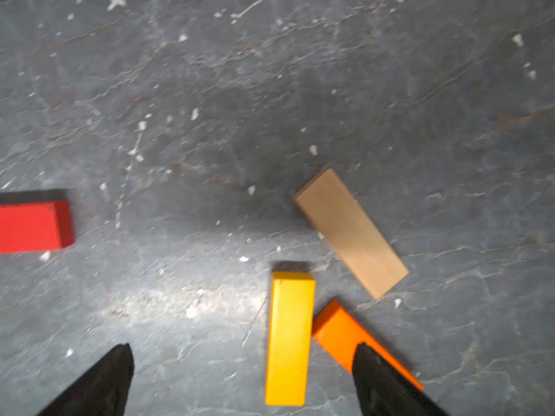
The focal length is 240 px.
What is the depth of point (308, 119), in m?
0.170
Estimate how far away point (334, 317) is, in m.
0.176
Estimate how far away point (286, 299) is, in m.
0.171
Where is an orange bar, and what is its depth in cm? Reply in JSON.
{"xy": [340, 333], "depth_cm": 17.7}
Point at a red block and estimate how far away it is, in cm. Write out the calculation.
Pixel: (22, 227)
Endpoints: (16, 205), (19, 252)
Span in the image = sqrt((19 - 16)^2 + (252 - 205)^2) = 47 px
Actual span ≈ 2.9 cm
Distance = focal length * actual span / span in the image = 240 * 2.9 / 47 = 14.8 cm
